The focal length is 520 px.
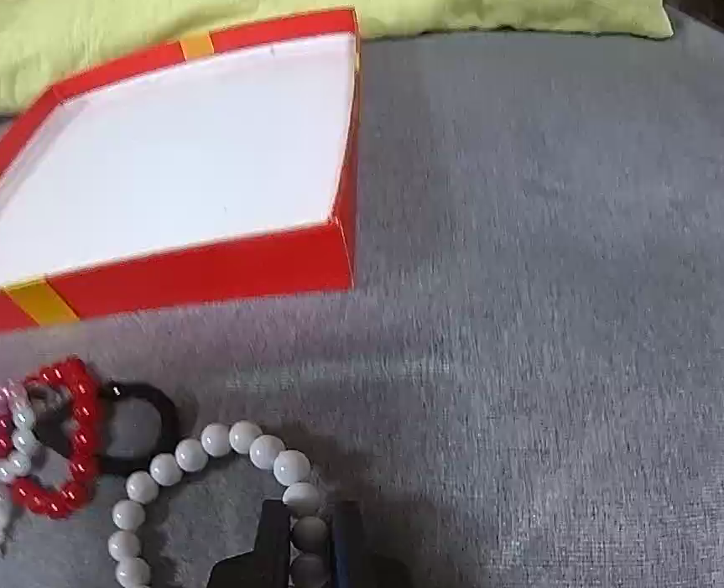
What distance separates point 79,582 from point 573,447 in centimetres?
15.4

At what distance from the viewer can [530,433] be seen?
140mm

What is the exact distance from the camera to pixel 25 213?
26.9cm

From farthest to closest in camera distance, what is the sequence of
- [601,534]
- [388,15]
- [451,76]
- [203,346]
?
[388,15]
[451,76]
[203,346]
[601,534]

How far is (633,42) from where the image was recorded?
0.354 metres

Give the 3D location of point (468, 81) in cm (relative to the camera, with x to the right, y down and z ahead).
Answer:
(6.8, -13.5, 30.1)

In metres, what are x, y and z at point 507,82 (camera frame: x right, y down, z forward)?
(0.093, -0.135, 0.298)

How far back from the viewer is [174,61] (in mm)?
366

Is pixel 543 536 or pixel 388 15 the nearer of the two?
pixel 543 536

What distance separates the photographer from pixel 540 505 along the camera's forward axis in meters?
0.124

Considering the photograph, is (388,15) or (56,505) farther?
(388,15)

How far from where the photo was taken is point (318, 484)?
13.2 cm

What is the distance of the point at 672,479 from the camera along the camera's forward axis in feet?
0.405

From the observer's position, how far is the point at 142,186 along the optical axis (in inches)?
9.98

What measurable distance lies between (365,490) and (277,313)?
0.244 feet

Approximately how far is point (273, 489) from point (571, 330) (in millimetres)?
110

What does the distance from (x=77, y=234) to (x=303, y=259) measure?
0.466 feet
